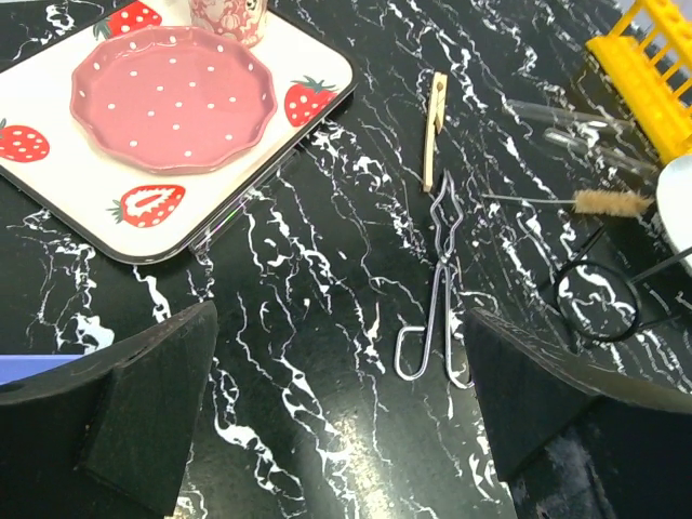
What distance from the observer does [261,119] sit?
441mm

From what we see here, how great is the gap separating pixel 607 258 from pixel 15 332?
0.567 metres

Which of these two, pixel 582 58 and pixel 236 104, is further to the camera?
pixel 582 58

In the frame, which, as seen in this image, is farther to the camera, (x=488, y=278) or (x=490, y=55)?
(x=490, y=55)

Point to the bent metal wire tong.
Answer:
(443, 264)

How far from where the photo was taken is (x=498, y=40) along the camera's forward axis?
1.970ft

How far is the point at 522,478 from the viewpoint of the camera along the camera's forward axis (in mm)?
102

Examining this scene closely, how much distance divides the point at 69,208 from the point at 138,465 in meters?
0.351

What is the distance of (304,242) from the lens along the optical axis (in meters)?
0.404

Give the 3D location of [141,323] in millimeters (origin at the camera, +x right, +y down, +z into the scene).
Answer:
(-170, 50, 344)

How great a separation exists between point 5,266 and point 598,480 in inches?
16.73

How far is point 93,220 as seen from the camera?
14.45 inches

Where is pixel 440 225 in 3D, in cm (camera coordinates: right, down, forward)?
(9.7, -4.0, 44.1)

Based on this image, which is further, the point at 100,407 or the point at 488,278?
the point at 488,278

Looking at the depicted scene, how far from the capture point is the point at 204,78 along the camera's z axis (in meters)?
0.450

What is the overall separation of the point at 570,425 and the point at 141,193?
40.0cm

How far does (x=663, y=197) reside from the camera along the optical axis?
18.32 inches

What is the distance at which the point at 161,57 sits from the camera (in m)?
0.451
